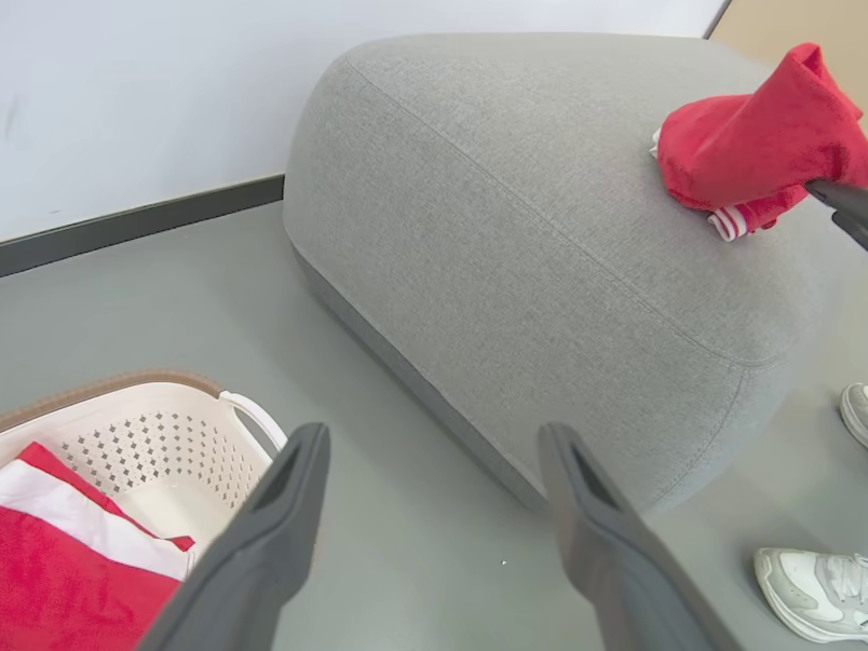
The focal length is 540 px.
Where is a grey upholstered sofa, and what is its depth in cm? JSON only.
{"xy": [512, 239], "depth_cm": 45.4}
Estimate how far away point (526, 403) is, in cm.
50.0
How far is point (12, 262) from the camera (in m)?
0.64
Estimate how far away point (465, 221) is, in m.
0.47
